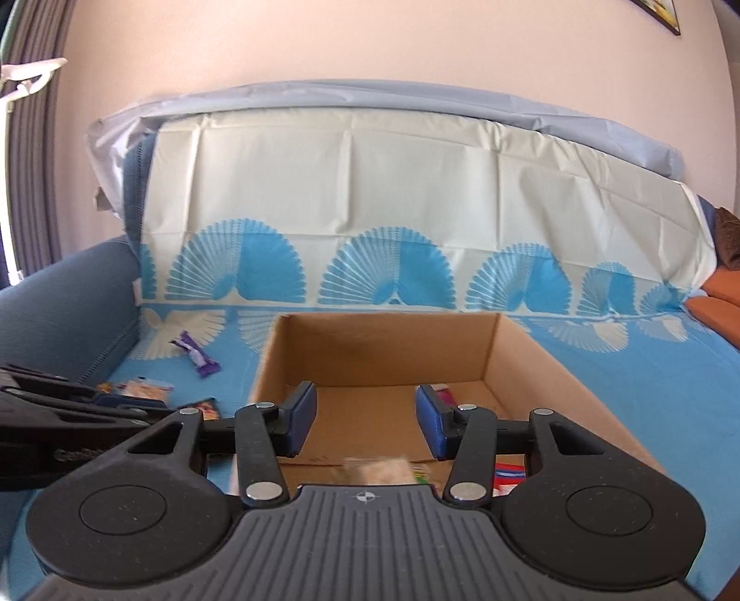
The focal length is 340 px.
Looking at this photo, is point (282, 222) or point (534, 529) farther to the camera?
point (282, 222)

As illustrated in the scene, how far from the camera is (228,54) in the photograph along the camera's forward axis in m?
0.638

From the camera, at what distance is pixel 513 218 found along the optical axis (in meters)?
0.677

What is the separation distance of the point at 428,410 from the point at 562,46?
1.170 meters

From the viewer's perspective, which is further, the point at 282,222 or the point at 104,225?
the point at 104,225

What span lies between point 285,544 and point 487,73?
100.5 cm

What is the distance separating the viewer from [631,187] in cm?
71.9

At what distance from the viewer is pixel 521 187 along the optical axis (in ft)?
2.200

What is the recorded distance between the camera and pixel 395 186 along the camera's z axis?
645 mm

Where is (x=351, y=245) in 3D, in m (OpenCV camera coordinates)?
(-0.028, -0.121, 0.642)

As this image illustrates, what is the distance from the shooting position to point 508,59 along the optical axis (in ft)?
2.322

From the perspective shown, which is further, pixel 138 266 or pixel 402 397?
pixel 138 266

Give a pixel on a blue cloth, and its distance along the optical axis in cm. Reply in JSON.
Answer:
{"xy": [624, 370], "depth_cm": 51.6}

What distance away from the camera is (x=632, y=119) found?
30.64 inches

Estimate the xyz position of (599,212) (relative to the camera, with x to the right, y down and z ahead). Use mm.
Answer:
(589, -245, 706)

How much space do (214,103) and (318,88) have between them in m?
0.218

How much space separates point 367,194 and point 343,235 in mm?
94

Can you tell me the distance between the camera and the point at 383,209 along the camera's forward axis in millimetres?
648
